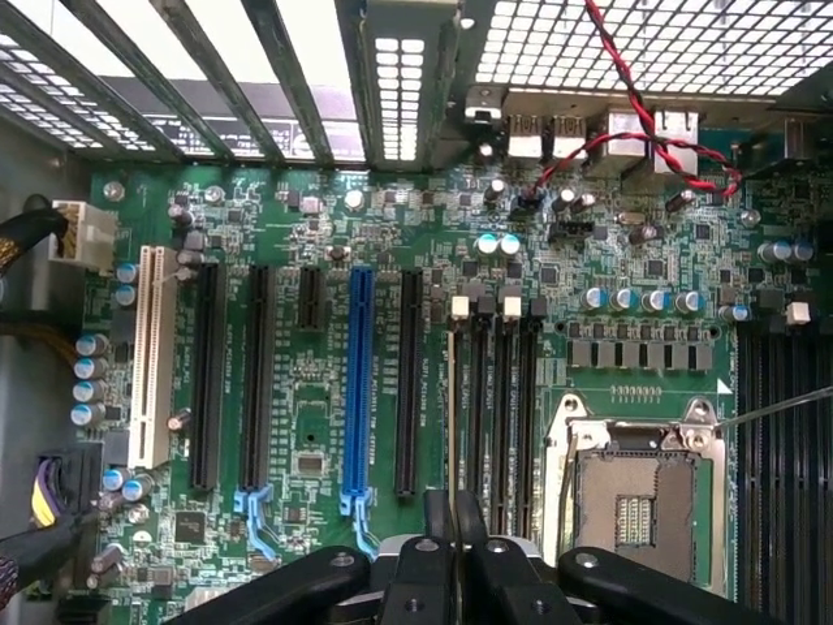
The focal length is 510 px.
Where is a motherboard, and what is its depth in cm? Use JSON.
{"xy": [319, 348], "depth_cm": 21.5}
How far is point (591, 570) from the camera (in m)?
0.092
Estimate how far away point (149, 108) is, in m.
0.177
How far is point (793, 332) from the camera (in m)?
0.205
